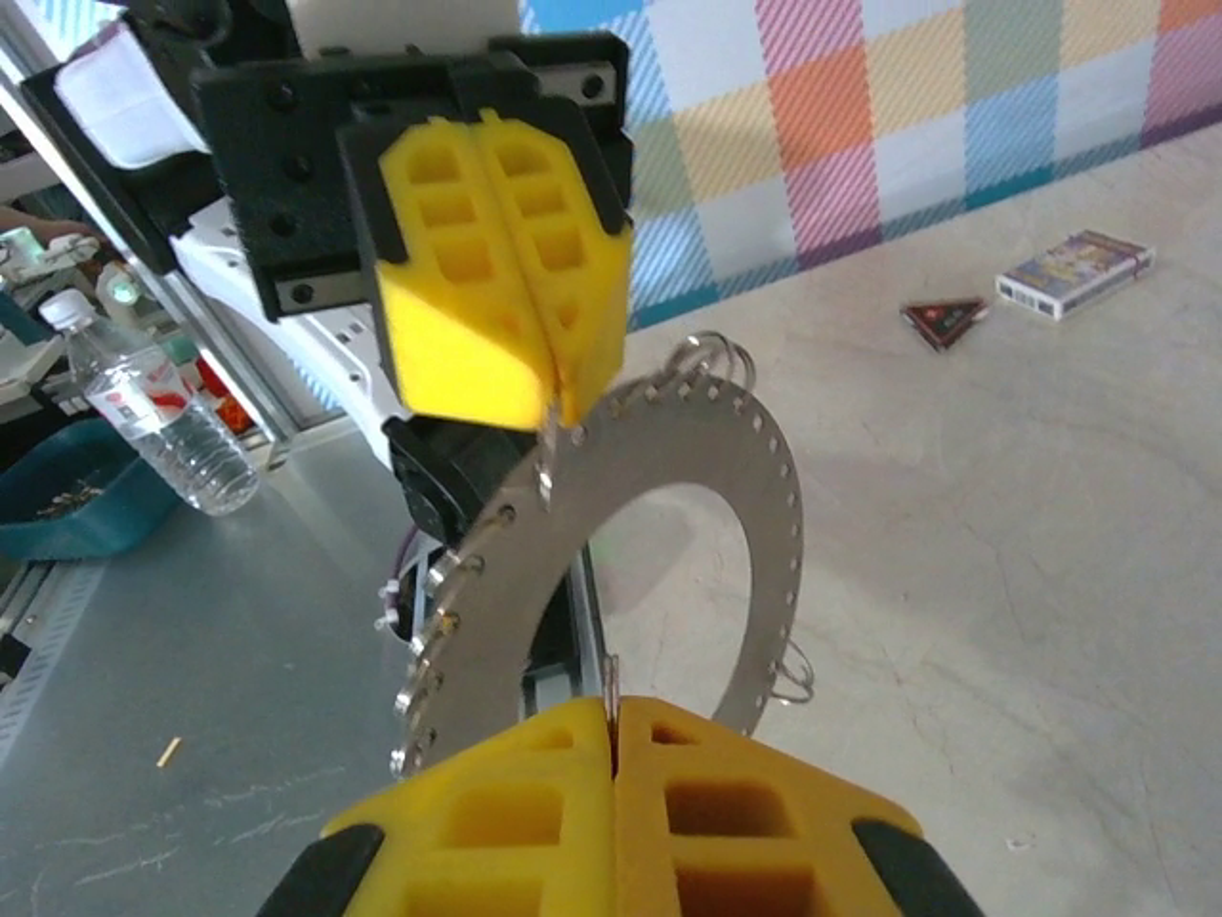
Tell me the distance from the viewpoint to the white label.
Around 62.7 cm.
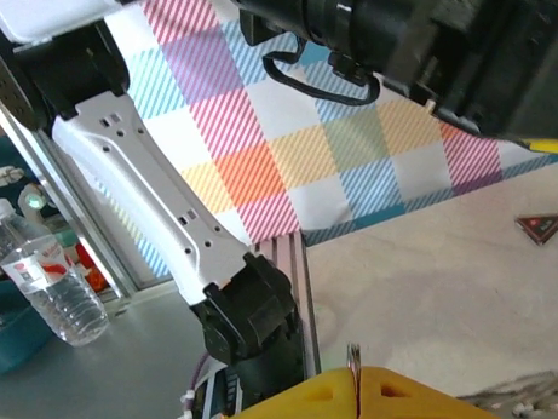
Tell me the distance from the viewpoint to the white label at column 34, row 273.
Around 61.6 cm.
